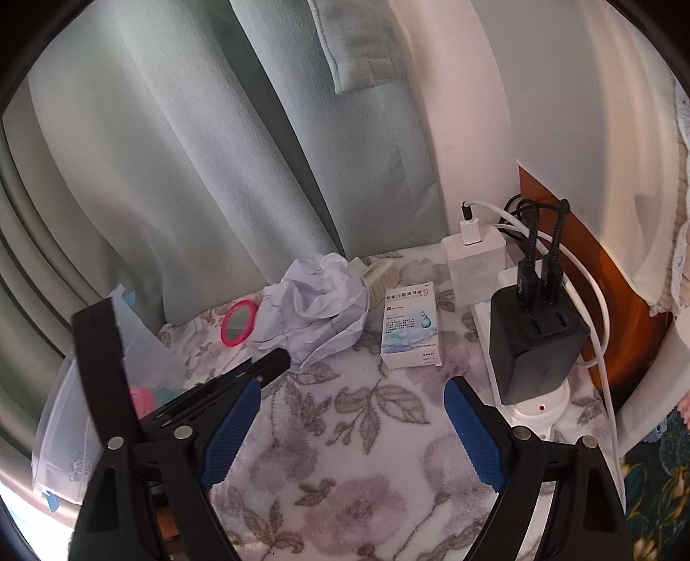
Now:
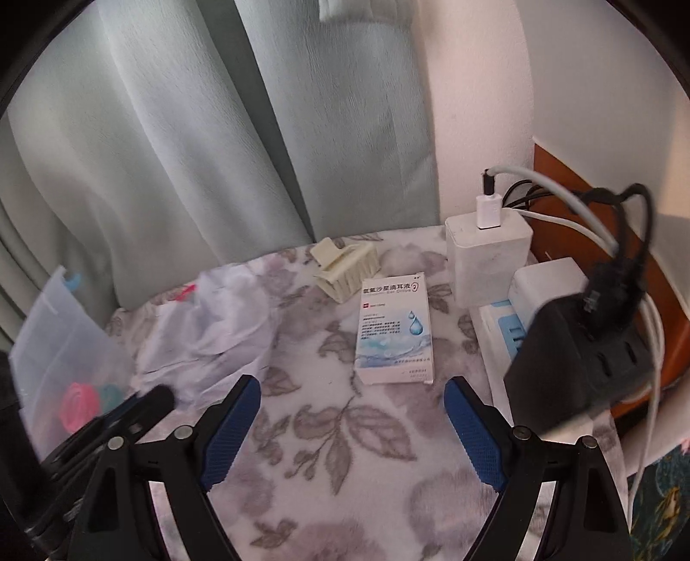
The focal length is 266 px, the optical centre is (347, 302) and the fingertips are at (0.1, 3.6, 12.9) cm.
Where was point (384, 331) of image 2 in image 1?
[402, 326]
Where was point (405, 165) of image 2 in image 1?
[414, 194]
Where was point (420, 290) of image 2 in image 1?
[429, 294]
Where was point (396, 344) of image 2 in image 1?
[411, 335]
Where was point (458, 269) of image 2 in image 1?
[452, 277]
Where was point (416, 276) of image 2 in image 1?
[427, 284]
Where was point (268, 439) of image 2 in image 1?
[314, 416]
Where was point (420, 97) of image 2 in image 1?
[421, 135]
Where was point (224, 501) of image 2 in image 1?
[274, 470]
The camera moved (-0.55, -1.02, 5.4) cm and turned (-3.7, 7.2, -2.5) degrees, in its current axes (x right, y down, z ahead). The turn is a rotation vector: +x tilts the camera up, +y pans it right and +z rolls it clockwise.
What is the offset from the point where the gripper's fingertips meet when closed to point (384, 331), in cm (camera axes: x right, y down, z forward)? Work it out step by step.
In image 1: (402, 326)
Lens distortion: small
With the camera's turn undone = (402, 326) rotated by (3.7, -7.2, 2.5) degrees = (367, 310)
Parallax in y = 310 − 331 = -21 px
Pixels from centre = 310 − 302 = 8 px
Depth = (focal length × move down − pixels from centre × move ahead) / parallax = (266 × (-1.02) − 8 × 5.4) / (-21) = (-271.32 − 43.2) / (-21) = -314.52 / (-21) = 15.0 cm
Right of the camera = (x − centre x) × depth / focal length = (384 − 347) × 15.0 / 266 = 2.1 cm
Down from the camera = (y − centre y) × depth / focal length = (331 − 302) × 15.0 / 266 = 1.6 cm
From the fingertips = (right, down, depth) − fingertips = (2.1, 1.6, 15.0) − (0.1, 3.6, 12.9) = (2.0, -2.0, 2.1) cm
Is that point where the fingertips would close? no
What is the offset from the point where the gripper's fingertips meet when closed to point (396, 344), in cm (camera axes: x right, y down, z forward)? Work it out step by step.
In image 1: (411, 335)
Lens distortion: small
With the camera's turn undone = (411, 335) rotated by (3.7, -7.2, 2.5) degrees = (375, 319)
Parallax in y = 319 − 344 = -25 px
Pixels from centre = 319 − 302 = 17 px
Depth = (focal length × move down − pixels from centre × move ahead) / parallax = (266 × (-1.02) − 17 × 5.4) / (-25) = (-271.32 − 91.8) / (-25) = -363.12 / (-25) = 14.5 cm
Right of the camera = (x − centre x) × depth / focal length = (396 − 347) × 14.5 / 266 = 2.7 cm
Down from the camera = (y − centre y) × depth / focal length = (344 − 302) × 14.5 / 266 = 2.3 cm
From the fingertips = (right, down, depth) − fingertips = (2.7, 2.3, 14.5) − (0.1, 3.6, 12.9) = (2.6, -1.3, 1.6) cm
Is that point where the fingertips would close? no
